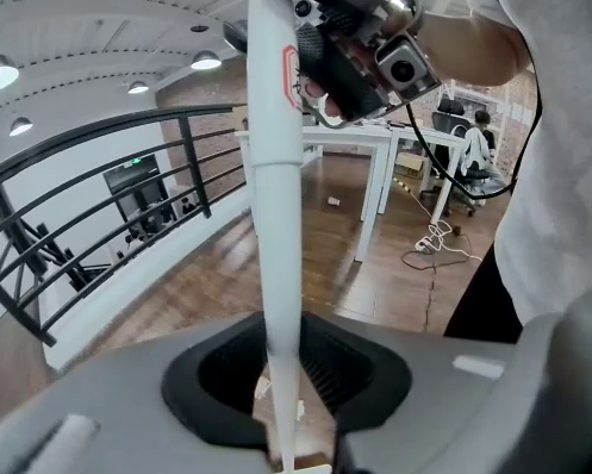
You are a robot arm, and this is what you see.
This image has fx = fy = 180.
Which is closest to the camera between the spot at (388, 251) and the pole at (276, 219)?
The pole at (276, 219)
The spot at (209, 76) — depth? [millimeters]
3176 mm
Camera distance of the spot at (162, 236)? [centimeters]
105.3 cm
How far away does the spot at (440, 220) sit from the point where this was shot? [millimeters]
1429 mm
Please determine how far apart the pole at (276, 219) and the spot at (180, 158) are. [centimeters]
684.9 cm
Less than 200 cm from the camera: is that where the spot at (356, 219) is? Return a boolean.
True
